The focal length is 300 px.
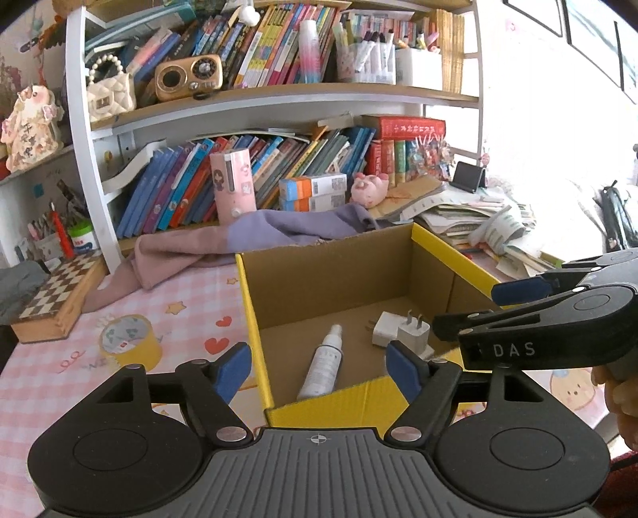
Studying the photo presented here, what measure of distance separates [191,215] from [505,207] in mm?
687

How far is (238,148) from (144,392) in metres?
0.639

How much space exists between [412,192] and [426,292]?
33.6cm

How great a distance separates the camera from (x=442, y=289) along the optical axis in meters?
0.358

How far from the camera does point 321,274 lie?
38.6cm

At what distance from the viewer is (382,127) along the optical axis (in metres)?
0.693

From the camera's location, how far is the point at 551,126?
103.6 centimetres

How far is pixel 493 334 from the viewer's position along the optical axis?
0.110 metres

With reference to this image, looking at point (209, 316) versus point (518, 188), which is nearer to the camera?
point (209, 316)

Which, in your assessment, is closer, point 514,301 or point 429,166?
point 514,301

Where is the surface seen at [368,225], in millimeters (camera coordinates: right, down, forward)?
(104, -110, 640)

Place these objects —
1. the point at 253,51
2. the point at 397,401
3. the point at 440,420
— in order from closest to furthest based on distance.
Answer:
the point at 440,420 < the point at 397,401 < the point at 253,51

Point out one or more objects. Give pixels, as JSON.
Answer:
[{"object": "pink checked tablecloth", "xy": [52, 382]}]

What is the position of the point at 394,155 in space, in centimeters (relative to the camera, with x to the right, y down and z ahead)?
(20.0, -32.5, 74.7)

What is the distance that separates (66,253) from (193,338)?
474 millimetres

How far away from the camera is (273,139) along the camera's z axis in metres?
0.622

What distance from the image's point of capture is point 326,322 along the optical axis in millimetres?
408

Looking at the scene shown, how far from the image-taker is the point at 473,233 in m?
0.529
